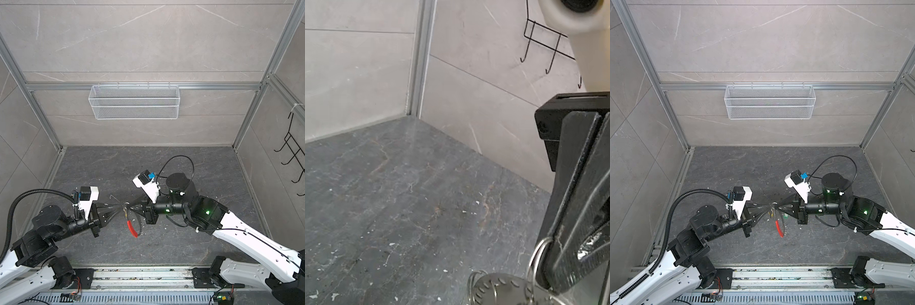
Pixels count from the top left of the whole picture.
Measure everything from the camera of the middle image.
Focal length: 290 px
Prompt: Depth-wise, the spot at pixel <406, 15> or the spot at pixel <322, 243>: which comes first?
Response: It looks like the spot at pixel <322, 243> is nearer.

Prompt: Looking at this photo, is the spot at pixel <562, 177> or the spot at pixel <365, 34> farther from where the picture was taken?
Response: The spot at pixel <365, 34> is more distant.

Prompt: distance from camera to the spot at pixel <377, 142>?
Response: 81.6cm from the camera.

